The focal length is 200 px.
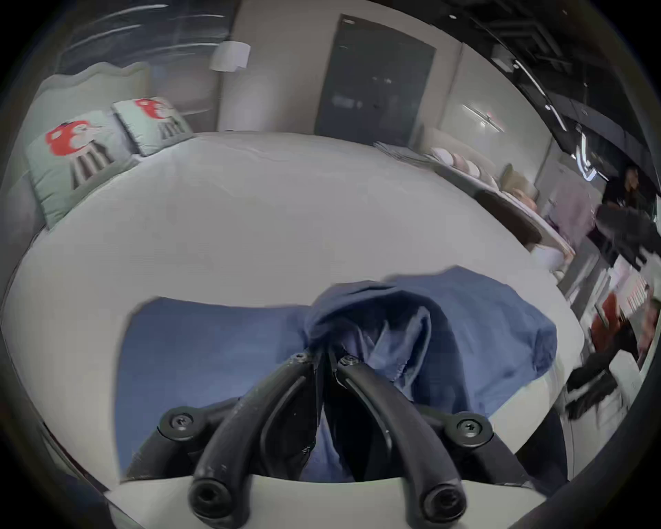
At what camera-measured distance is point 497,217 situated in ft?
4.177

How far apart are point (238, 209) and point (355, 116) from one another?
111.02 inches

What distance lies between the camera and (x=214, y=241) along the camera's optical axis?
0.201 meters

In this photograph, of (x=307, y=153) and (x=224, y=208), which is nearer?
(x=224, y=208)

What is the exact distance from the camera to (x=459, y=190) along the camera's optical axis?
0.779m

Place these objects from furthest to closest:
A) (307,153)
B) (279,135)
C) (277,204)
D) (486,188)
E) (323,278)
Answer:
(486,188) > (279,135) > (307,153) > (277,204) > (323,278)

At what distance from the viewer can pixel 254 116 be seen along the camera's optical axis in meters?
1.991

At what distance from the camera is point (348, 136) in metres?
2.411

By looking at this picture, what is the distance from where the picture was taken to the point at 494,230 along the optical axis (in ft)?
1.565

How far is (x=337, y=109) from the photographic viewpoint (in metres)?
2.122

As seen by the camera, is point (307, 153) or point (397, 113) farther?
point (397, 113)

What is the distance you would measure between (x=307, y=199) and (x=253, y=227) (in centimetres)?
11.9

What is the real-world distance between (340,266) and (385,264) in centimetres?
5.8

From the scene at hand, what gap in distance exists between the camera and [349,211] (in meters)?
0.312

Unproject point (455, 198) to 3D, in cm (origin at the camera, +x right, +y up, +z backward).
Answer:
(46.8, 24.7, -61.1)

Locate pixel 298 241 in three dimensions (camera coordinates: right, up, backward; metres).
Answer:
(-0.038, 0.028, -0.229)

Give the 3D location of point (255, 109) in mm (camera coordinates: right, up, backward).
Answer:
(-998, 2049, -1919)

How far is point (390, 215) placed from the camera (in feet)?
1.109

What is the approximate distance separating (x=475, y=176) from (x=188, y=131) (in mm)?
3415

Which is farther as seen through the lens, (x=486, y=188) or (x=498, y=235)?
(x=486, y=188)

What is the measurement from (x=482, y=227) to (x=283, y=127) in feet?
8.816

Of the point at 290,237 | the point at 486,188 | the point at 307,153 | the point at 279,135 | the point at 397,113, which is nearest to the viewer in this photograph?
the point at 290,237

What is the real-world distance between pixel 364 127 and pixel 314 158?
2465mm
